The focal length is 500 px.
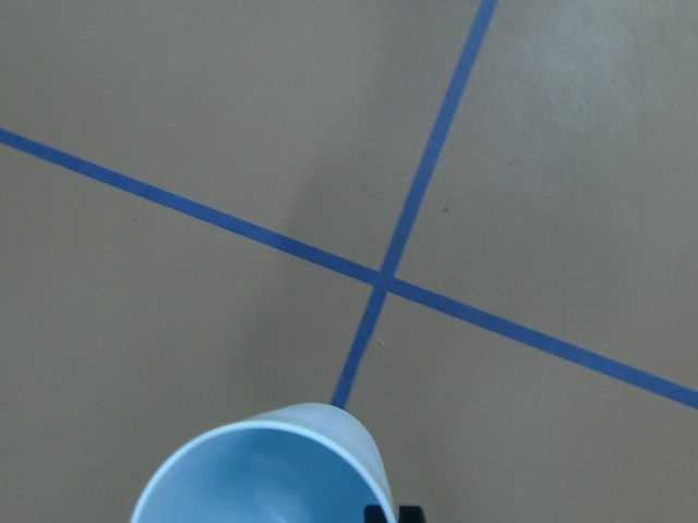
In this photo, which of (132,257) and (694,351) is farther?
(132,257)

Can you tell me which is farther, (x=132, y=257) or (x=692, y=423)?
(x=132, y=257)

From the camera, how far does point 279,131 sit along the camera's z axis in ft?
1.107

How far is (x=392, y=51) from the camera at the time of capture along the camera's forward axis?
0.330 meters

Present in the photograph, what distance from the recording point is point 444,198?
0.323 metres

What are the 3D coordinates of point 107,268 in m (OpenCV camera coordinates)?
(-0.168, 0.006, 0.350)

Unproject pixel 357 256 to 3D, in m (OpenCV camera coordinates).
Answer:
(0.005, -0.002, 0.328)

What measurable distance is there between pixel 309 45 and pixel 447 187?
134 millimetres

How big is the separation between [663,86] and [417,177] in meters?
0.159

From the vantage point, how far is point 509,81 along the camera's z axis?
32.0cm

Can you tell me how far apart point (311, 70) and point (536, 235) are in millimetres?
182

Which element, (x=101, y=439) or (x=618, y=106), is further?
(x=101, y=439)

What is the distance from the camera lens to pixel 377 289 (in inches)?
12.85

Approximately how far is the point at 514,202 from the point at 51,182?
1.044 feet

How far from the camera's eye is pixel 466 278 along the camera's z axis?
0.319 meters

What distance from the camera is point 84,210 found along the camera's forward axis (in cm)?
35.3

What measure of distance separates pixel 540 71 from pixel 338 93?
0.423 feet

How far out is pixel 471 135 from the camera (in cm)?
32.2

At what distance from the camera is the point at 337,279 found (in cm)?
33.0

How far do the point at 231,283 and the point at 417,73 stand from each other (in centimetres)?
18.5

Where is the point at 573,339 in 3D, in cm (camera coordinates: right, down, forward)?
(13.8, 4.9, 31.0)
